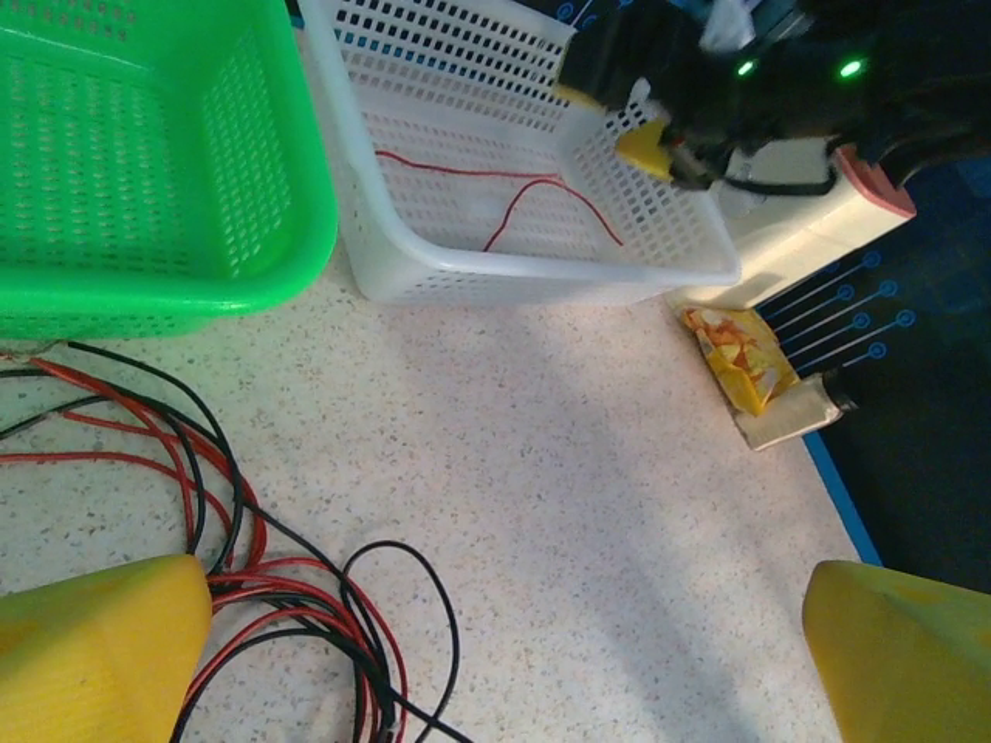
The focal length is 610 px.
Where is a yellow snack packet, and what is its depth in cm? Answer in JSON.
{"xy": [740, 349], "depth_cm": 57.5}
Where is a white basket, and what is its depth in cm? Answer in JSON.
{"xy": [431, 81], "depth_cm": 50.5}
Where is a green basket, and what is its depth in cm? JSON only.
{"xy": [166, 192], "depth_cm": 35.2}
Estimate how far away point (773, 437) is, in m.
0.564
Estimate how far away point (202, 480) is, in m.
0.287
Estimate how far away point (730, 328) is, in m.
0.586
